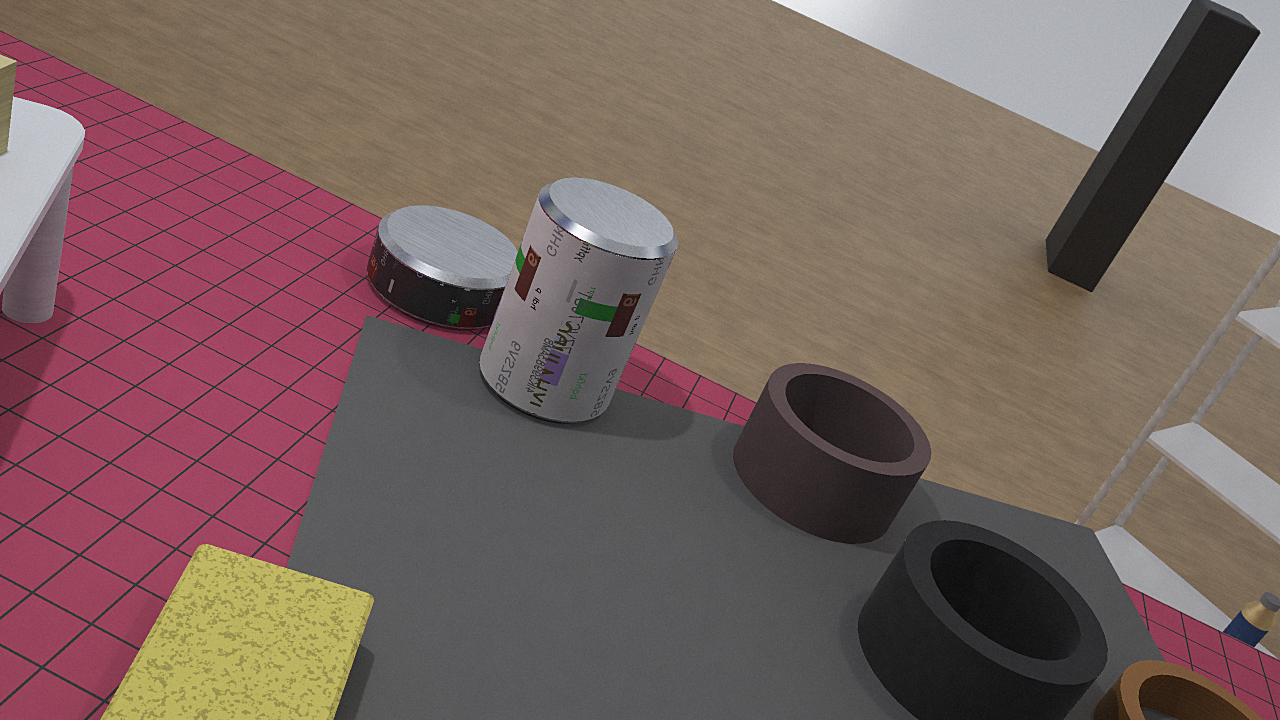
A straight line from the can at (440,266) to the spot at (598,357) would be 11.0 centimeters long.
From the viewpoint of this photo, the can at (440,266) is 64.4 centimeters away.
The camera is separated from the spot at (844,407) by 68.2 centimeters.
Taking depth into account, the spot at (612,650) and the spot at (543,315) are 17.2 centimeters apart.
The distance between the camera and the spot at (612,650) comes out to 49.8 centimeters.
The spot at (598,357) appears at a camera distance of 59.9 centimeters.
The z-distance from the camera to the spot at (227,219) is 67.2 centimeters.
